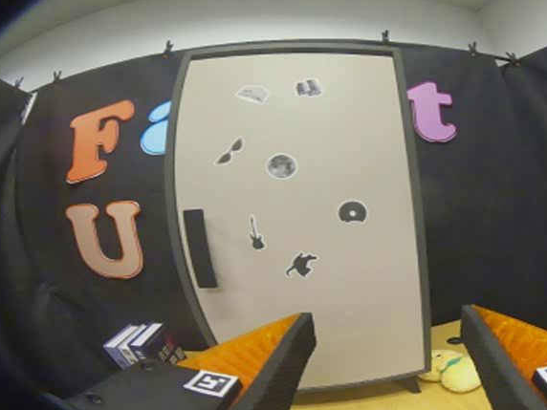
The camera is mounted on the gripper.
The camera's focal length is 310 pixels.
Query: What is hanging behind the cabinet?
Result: A dark cloth backdrop is clipped up behind it.
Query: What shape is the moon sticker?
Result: Round
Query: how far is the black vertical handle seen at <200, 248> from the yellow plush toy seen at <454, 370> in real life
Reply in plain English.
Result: I get 0.650 m.
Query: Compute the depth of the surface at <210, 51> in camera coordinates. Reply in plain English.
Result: Roughly 0.517 m.
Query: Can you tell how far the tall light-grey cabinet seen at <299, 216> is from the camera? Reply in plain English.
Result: 0.505 m.
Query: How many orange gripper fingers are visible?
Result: Two
